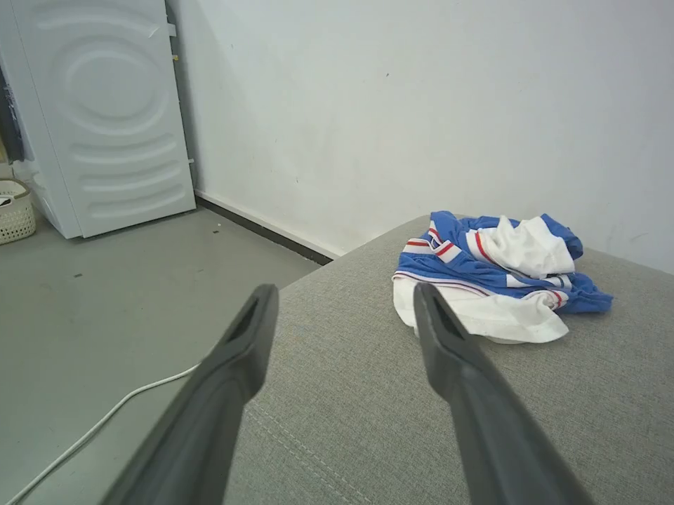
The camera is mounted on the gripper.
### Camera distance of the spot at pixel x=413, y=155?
787 millimetres

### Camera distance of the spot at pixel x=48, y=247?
1258 millimetres

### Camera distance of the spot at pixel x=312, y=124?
960 millimetres

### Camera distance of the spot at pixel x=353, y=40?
778 millimetres

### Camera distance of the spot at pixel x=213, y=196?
1489 millimetres

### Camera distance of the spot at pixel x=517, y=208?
676 millimetres

